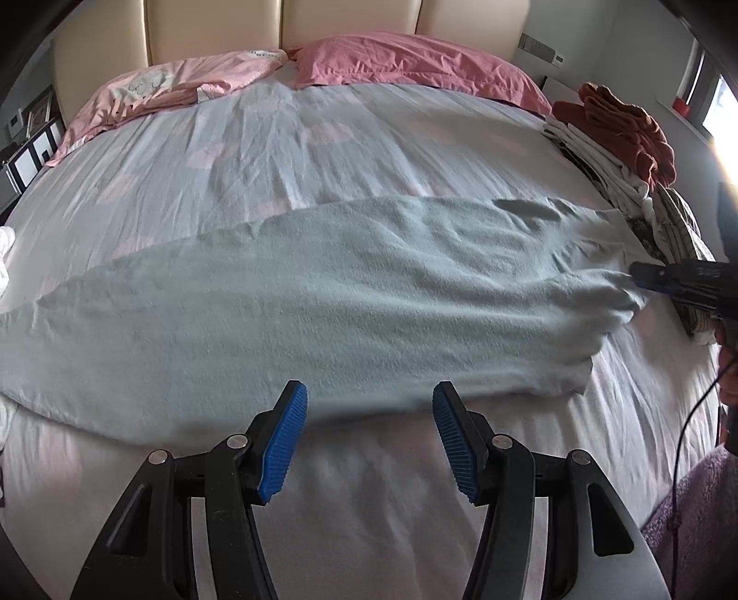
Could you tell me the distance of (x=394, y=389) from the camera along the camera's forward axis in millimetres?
149

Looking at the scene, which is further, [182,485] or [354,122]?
[354,122]

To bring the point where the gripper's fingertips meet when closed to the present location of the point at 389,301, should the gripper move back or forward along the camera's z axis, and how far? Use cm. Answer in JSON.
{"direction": "forward", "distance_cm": 4.5}

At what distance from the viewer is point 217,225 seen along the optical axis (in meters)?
0.195

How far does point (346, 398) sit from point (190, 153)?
0.326 meters

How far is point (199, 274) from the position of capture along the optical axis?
6.74 inches

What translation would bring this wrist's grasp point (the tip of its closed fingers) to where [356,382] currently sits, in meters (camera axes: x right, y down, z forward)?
(-0.007, 0.001, 0.018)

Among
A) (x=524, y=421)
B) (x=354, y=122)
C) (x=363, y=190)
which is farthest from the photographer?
(x=354, y=122)

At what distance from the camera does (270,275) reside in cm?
17.6

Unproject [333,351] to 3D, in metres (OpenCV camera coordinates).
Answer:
(-0.020, 0.020, 0.156)

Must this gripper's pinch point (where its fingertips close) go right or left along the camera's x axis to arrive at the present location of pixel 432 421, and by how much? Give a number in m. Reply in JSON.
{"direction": "right", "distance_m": 0.034}

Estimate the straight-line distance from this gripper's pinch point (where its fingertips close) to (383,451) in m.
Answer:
0.035

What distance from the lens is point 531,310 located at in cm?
18.5

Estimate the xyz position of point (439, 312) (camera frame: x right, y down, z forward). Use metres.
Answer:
(0.043, -0.002, 0.175)

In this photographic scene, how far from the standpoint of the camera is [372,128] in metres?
0.302

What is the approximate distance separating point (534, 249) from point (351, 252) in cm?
16.4

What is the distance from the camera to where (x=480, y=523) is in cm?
11.7

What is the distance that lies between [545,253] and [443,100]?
0.405 m

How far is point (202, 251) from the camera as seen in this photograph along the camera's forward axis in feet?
0.593

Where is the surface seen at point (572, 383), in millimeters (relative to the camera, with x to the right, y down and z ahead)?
(141, 47, 158)

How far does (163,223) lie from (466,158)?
0.328 metres

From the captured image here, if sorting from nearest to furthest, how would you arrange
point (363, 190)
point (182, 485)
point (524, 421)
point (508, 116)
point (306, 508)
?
1. point (182, 485)
2. point (306, 508)
3. point (524, 421)
4. point (363, 190)
5. point (508, 116)

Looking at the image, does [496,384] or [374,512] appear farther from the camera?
[496,384]

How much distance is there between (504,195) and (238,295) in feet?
0.889

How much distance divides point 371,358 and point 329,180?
168 millimetres

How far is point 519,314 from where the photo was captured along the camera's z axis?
182 mm

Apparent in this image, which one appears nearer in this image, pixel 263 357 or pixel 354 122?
pixel 263 357
